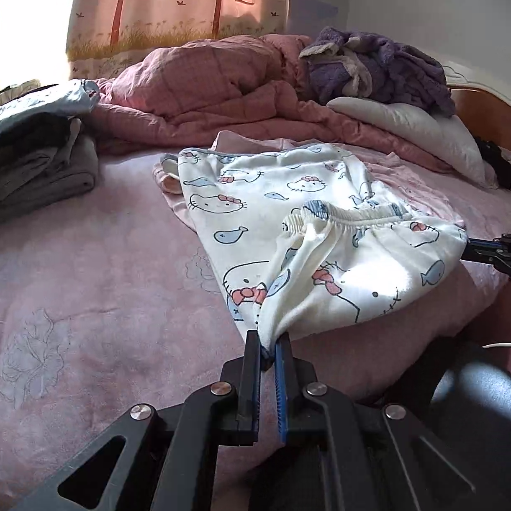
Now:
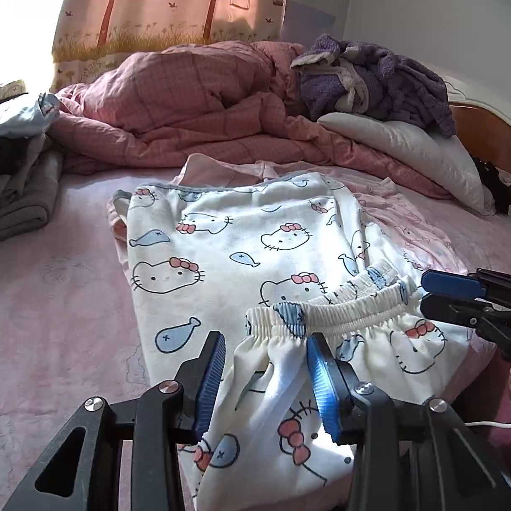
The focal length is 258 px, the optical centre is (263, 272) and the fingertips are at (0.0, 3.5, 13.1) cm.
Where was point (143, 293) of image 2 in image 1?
[200, 211]
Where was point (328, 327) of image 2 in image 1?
[343, 219]
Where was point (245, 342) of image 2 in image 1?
[284, 233]
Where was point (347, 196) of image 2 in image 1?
[355, 161]
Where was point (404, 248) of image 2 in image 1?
[405, 200]
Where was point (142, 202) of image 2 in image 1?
[189, 160]
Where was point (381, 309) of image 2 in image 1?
[380, 216]
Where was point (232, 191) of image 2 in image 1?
[260, 155]
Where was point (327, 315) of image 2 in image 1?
[342, 212]
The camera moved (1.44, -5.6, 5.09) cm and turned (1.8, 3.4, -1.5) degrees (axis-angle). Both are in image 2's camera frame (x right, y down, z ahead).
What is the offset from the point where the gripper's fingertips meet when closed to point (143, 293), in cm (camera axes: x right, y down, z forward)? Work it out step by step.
Match in image 1: (200, 211)
Lens distortion: too large to triangulate
Depth ≈ 15.5 cm
Right of the camera ≈ -7.9 cm
Down from the camera ≈ 1.4 cm
From the fingertips = (right, down, depth) − fingertips = (-7.9, 1.4, 15.5) − (0.0, 3.5, 13.1) = (-7.9, -2.1, 2.4) cm
Would the fingertips close on that exact spot? no
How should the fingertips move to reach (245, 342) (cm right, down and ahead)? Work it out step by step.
Match in image 1: (284, 233)
Lens distortion: small
Without the rotation = (284, 233) rotated by (-1.8, -3.4, 1.5) degrees = (269, 242)
Shift in y = 242 − 342 = -100 px
Pixels from centre = 242 − 272 = -30 px
Depth = (focal length × move down − pixels from centre × move ahead) ÷ shift = (258 × (-5.6) − (-30) × 5.09) ÷ (-100) = (-1444.8 − (-152.7)) ÷ (-100) = -1292.1 ÷ (-100) = 12.9 cm
Right of the camera = (x − centre x) × depth ÷ focal length = (245 − 263) × 12.9 ÷ 258 = -0.9 cm
Down from the camera = (y − centre y) × depth ÷ focal length = (342 − 272) × 12.9 ÷ 258 = 3.5 cm
From the fingertips = (right, down, depth) − fingertips = (-0.9, 3.5, 12.9) − (0.0, 3.5, 13.1) = (-0.9, 0.0, -0.2) cm
Would the fingertips close on that exact spot? yes
